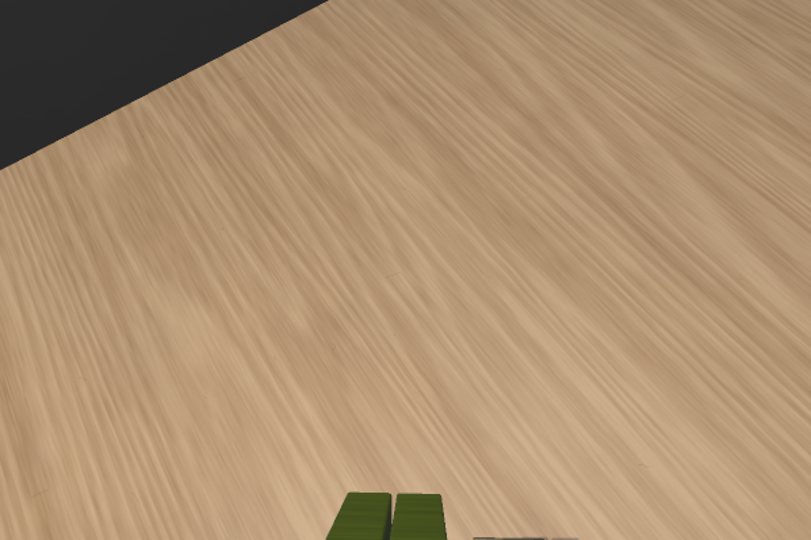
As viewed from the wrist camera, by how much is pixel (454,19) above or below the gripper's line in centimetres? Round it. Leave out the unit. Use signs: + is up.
18
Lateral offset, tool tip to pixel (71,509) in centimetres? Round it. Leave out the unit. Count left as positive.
16
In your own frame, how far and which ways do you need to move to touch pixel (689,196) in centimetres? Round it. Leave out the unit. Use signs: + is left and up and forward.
[-14, 6, 23]
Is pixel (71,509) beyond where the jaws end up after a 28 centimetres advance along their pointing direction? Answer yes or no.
No
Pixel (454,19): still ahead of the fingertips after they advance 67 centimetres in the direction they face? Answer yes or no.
No
